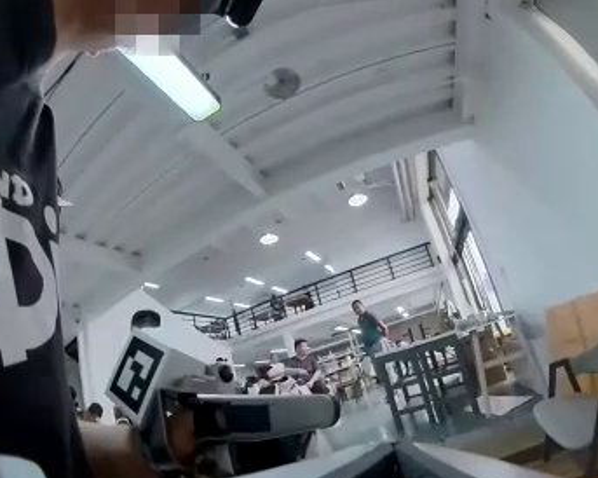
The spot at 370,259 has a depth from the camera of 4.6 m.
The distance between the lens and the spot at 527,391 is 1.4 m.
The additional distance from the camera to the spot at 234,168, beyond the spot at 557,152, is 1.3 m.
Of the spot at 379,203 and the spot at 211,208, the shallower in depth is the spot at 211,208.
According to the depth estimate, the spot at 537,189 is 1.2 m from the camera.
